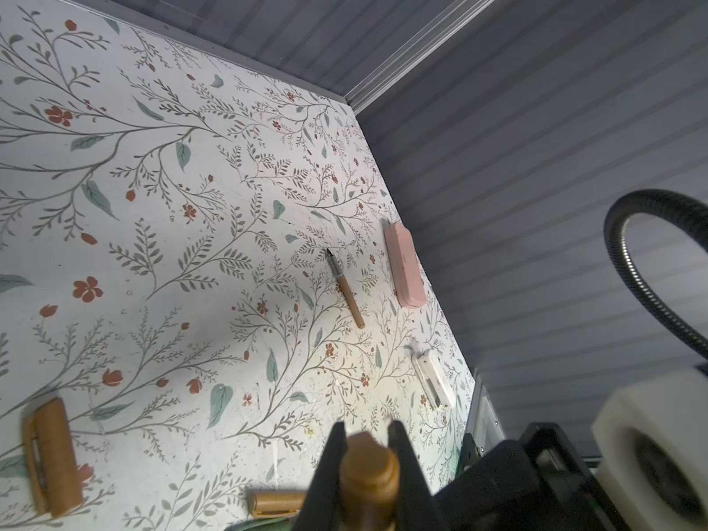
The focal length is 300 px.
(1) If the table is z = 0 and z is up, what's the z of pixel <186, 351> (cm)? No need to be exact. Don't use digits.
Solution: zero centimetres
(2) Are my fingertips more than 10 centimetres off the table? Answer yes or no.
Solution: yes
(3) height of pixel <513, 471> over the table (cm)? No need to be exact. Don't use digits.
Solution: twenty-two centimetres
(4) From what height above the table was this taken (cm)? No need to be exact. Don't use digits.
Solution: twenty-six centimetres
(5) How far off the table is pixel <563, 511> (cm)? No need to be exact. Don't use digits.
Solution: twenty-four centimetres
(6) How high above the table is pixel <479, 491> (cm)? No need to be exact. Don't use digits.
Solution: twenty-one centimetres
